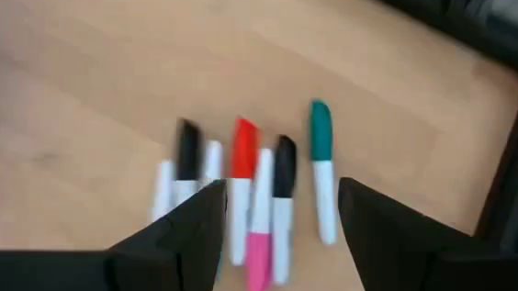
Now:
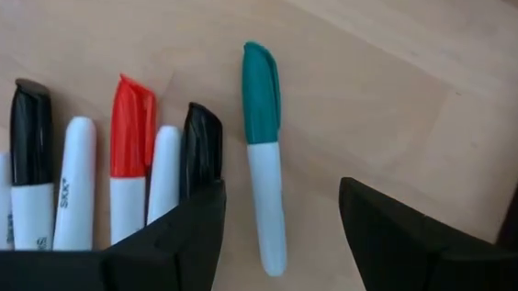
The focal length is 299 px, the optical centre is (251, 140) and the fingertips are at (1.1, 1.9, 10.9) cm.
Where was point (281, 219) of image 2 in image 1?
[333, 208]
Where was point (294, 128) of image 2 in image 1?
[342, 152]
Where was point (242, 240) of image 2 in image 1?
[307, 220]
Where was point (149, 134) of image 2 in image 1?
[255, 153]
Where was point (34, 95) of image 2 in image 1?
[194, 128]
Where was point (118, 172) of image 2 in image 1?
[236, 175]
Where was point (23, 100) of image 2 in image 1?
[187, 131]
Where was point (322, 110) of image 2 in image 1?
[361, 141]
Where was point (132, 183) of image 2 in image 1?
[243, 181]
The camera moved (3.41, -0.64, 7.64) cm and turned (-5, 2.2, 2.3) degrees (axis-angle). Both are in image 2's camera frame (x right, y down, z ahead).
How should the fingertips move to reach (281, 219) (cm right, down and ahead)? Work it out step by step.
Same point in image 1: (333, 208)
Lens distortion: small
Without the rotation = (333, 208) rotated by (5, -2.2, -2.3) degrees = (322, 177)
Disparity in y = 177 - 219 = -42 px
Pixels from centre = 177 - 140 = 37 px
Depth = (focal length * move down - pixels from centre * move ahead) / disparity = (299 * (-0.64) - 37 * 7.64) / (-42) = (-191.36 - 282.68) / (-42) = -474.04 / (-42) = 11.3 cm
Right of the camera = (x - centre x) * depth / focal length = (281 - 251) * 11.3 / 299 = 1.1 cm
Down from the camera = (y - centre y) * depth / focal length = (219 - 140) * 11.3 / 299 = 3.0 cm
Offset = (right, down, depth) - fingertips = (1.1, 3.0, 11.3) - (1.1, 1.9, 10.9) = (0.0, 1.1, 0.4) cm
Between the fingers? maybe
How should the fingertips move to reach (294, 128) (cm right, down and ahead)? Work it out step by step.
Same point in image 1: (342, 152)
Lens distortion: small
Without the rotation = (342, 152) rotated by (5, -2.2, -2.3) degrees = (330, 123)
Disparity in x = 330 - 294 = 36 px
Pixels from centre = 330 - 251 = 79 px
Depth = (focal length * move right - pixels from centre * move ahead) / disparity = (299 * 3.41 - 79 * 7.64) / 36 = (1019.59 - 603.56) / 36 = 416.03 / 36 = 11.6 cm
Right of the camera = (x - centre x) * depth / focal length = (294 - 251) * 11.6 / 299 = 1.7 cm
Down from the camera = (y - centre y) * depth / focal length = (128 - 140) * 11.6 / 299 = -0.5 cm
Offset = (right, down, depth) - fingertips = (1.7, -0.5, 11.6) - (1.1, 1.9, 10.9) = (0.6, -2.4, 0.7) cm
Between the fingers? no
